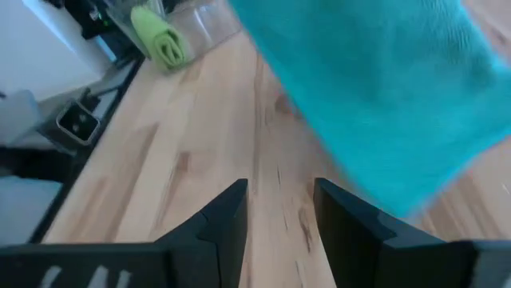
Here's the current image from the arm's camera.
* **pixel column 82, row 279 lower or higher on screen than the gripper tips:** lower
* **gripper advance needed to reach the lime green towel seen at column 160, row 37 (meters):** 0.29
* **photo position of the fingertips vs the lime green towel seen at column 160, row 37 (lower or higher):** lower
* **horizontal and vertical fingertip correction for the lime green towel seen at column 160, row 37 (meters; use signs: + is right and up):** (-0.15, +0.07)
